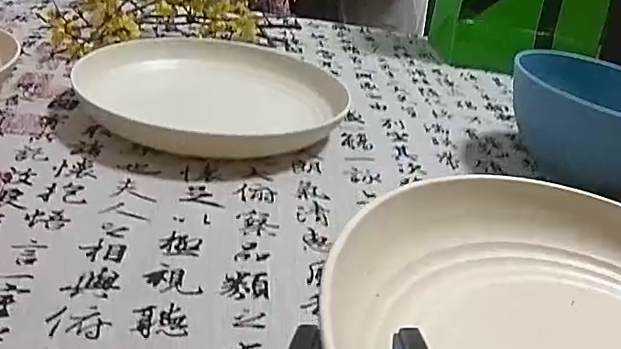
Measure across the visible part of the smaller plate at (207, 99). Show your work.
Actual size ≈ 19.8 cm
Edges: (73, 86), (346, 111)
Apparent size = √((346 - 73)² + (111 - 86)²) = 274 px
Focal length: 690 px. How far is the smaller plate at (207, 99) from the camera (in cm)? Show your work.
Depth = focal length × actual size / apparent size = 690 × 19.8 / 274 = 49.9 cm
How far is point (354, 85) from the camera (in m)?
0.605
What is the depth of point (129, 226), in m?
0.337
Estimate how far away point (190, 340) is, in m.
0.271
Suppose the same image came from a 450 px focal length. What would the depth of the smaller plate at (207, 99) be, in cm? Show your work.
Depth = focal length × actual size / apparent size = 450 × 19.8 / 274 = 32.5 cm
